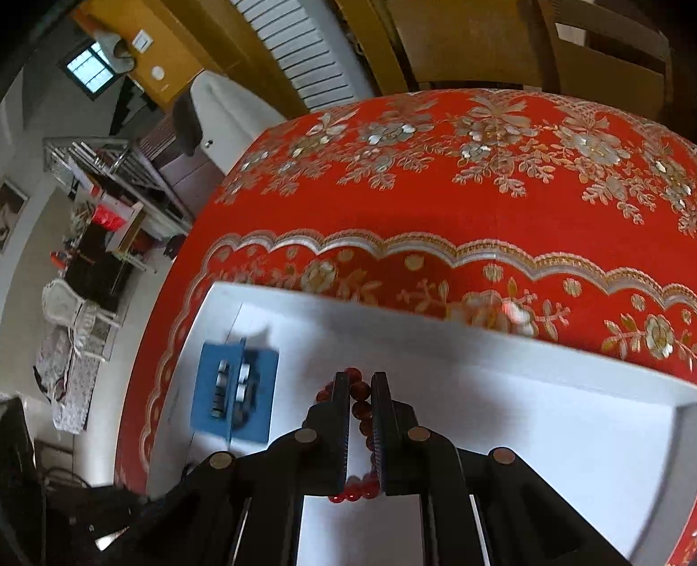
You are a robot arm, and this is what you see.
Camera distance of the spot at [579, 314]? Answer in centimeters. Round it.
11 centimeters
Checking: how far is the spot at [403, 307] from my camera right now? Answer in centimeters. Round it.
16 centimeters
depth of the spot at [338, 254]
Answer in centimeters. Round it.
20 centimeters
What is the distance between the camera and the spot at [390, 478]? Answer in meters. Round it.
0.06 meters
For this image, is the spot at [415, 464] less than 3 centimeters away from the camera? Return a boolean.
false
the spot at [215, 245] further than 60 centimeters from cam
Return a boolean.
false
